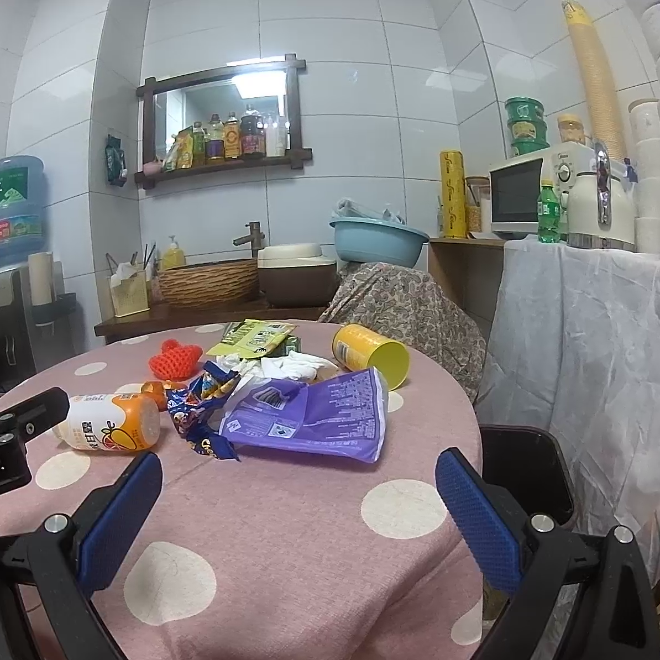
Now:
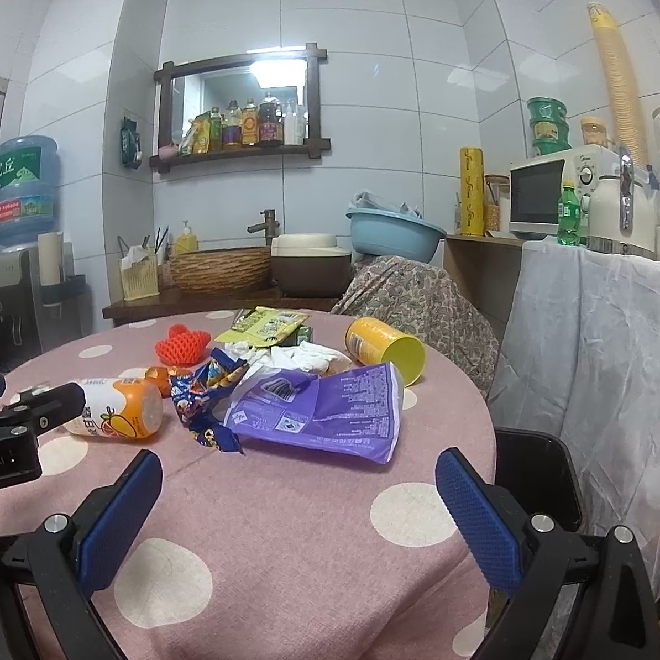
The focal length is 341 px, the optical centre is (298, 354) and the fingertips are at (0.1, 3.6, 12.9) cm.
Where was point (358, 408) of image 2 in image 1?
[345, 412]
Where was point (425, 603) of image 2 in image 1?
[418, 592]
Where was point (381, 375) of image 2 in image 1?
[365, 380]
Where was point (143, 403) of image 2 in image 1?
[142, 417]
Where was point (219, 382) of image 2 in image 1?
[212, 394]
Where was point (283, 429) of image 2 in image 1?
[276, 435]
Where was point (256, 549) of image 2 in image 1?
[255, 546]
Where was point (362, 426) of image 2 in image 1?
[350, 429]
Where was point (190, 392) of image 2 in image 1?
[185, 404]
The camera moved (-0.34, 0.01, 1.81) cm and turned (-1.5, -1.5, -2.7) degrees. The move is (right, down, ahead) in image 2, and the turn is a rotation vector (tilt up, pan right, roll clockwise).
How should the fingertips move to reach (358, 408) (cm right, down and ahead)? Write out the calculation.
Match in image 1: (345, 412)
Lens distortion: small
Without the rotation = (345, 412) rotated by (1.5, 1.5, 2.7) degrees = (351, 405)
Parallax in x = 351 - 358 = -7 px, too small to triangulate
Depth by eye ≈ 30.0 cm
Right of the camera = (x - centre x) · depth / focal length = (358 - 298) · 30.0 / 341 = 5.3 cm
Down from the camera = (y - centre y) · depth / focal length = (408 - 354) · 30.0 / 341 = 4.8 cm
Offset = (right, down, depth) - fingertips = (5.3, 4.8, 30.0) - (0.1, 3.6, 12.9) = (5.2, 1.2, 17.1) cm
Between the fingers? no
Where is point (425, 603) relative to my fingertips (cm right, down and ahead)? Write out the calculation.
Match in image 1: (418, 592)
Lens distortion: too large to triangulate
Depth by eye ≈ 18.2 cm
Right of the camera ≈ 9.1 cm
Down from the camera ≈ 17.7 cm
Offset = (right, down, depth) - fingertips = (9.1, 17.7, 18.2) - (0.1, 3.6, 12.9) = (9.0, 14.1, 5.3) cm
Between the fingers? no
